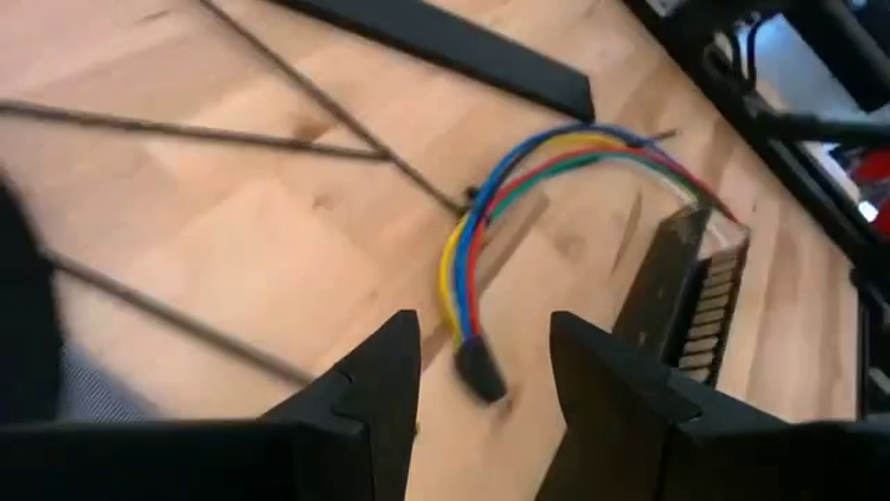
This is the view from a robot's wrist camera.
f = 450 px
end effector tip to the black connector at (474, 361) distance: 5.6 in
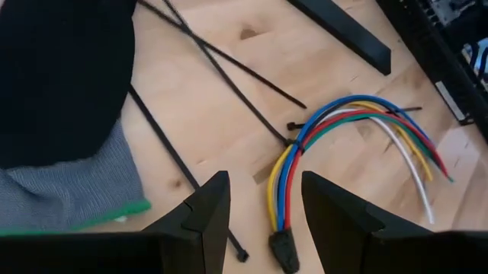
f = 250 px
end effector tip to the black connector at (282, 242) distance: 4.9 in
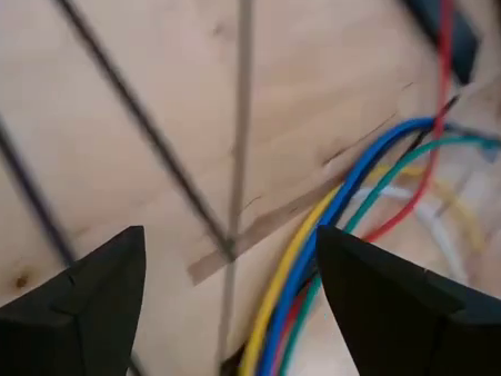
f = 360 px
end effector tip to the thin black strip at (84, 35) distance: 3.8 in
